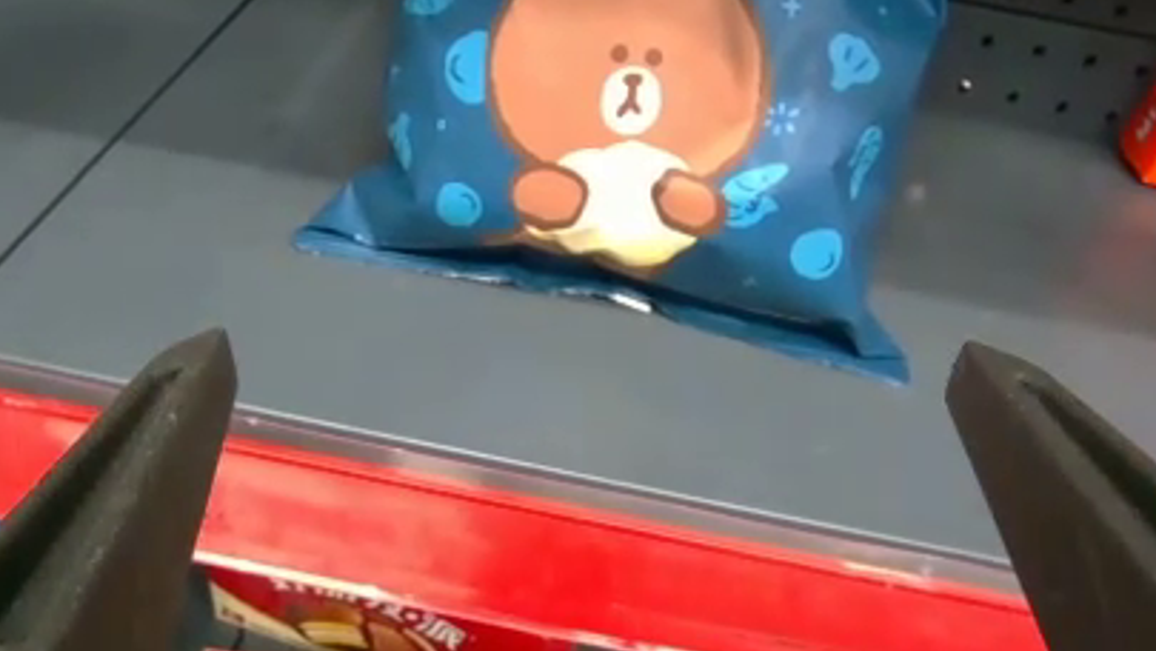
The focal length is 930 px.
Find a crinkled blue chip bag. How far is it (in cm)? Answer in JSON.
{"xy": [666, 32], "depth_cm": 26.9}
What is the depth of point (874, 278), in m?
0.359
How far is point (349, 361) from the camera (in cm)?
28.8
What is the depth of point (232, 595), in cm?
61.3
